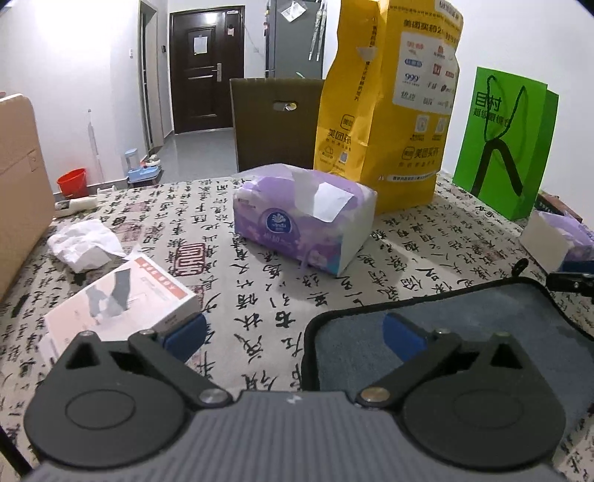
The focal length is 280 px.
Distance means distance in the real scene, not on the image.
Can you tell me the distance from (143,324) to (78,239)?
0.647 ft

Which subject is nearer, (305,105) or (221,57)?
(305,105)

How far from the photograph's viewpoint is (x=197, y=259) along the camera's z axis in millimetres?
286

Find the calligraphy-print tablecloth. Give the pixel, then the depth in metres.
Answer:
[260, 297], 0.246 metres

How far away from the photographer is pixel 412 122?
278 mm

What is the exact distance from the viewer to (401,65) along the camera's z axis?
9.55 inches

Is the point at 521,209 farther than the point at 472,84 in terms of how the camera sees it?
No

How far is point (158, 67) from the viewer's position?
294.5 cm

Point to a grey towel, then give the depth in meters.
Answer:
(483, 330), 0.195 meters

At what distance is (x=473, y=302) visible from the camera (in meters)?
0.226

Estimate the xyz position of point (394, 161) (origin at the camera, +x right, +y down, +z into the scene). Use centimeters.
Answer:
(12.0, -10.4, 31.1)

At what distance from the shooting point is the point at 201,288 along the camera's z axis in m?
0.251

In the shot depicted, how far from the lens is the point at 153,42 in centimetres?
258.8

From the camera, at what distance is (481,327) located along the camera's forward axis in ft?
0.649

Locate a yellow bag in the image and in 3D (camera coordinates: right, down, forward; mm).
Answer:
(394, 108), at (110, -157, 270)

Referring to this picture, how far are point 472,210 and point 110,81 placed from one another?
2.635 m

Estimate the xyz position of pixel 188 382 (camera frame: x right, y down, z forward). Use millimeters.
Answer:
(-28, 35, 62)

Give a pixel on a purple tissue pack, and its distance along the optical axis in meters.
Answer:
(303, 219), 0.249 meters

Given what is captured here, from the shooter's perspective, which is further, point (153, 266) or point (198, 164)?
point (198, 164)

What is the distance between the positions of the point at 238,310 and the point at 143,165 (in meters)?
2.737

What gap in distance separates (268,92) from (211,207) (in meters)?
0.715
